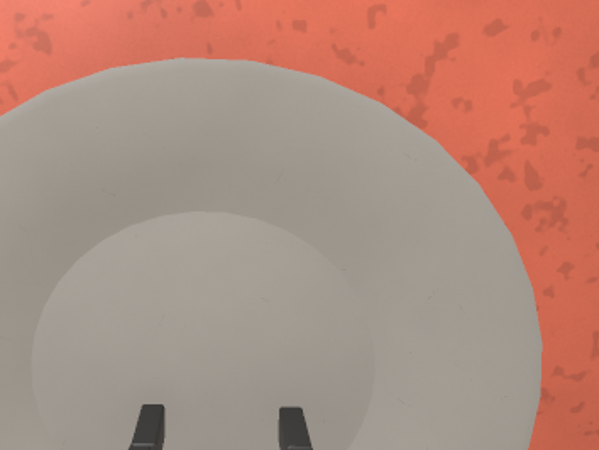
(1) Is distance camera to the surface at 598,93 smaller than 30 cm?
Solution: yes
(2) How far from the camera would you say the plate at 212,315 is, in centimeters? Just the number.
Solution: 16.0
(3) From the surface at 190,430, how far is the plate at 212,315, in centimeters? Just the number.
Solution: 4.5
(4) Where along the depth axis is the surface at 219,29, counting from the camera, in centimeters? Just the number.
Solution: 14.3
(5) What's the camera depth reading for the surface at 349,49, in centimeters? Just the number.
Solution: 15.2
